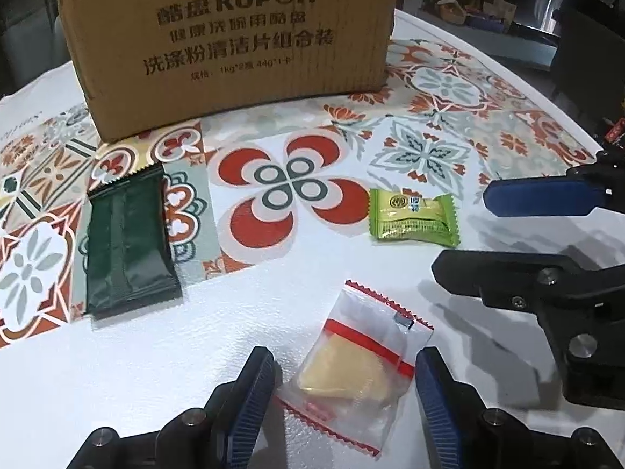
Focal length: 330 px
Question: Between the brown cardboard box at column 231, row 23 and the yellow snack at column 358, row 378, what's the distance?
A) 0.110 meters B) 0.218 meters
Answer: B)

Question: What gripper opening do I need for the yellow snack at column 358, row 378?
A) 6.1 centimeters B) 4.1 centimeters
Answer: B)

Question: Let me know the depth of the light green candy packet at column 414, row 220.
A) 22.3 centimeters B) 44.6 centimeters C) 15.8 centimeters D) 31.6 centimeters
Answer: C)

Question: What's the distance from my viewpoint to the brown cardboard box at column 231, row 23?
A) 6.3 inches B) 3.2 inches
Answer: A)

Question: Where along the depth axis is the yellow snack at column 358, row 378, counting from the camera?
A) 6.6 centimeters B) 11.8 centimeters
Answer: B)

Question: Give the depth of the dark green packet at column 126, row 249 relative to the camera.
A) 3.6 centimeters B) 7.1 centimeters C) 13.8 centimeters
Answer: C)

